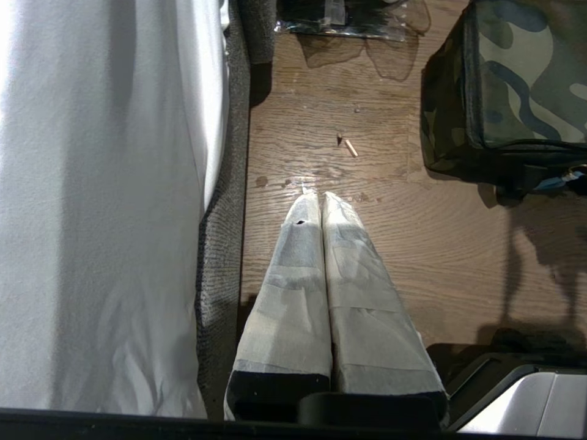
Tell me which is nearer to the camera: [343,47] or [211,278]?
[211,278]

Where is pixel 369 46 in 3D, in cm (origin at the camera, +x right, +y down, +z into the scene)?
(13.0, -29.9, 68.7)

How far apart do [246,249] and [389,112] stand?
0.333 m

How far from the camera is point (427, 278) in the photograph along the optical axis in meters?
0.646

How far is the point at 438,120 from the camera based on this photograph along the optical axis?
23.76 inches

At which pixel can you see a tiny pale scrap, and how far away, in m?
(350, 147), 0.667 m

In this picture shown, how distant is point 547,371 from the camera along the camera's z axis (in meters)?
0.390

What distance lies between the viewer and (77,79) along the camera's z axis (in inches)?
4.74

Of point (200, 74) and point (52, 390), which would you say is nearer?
point (52, 390)

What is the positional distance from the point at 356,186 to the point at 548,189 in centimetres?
31.3

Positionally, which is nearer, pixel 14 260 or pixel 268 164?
pixel 14 260

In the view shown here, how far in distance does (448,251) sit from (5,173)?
644 millimetres

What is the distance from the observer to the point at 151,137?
18.5 cm

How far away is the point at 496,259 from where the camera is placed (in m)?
0.651

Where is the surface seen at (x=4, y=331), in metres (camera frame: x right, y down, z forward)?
(-0.073, 0.028, 0.096)

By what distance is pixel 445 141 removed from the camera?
1.896ft

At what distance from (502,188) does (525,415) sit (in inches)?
14.84

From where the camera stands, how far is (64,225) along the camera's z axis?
115mm
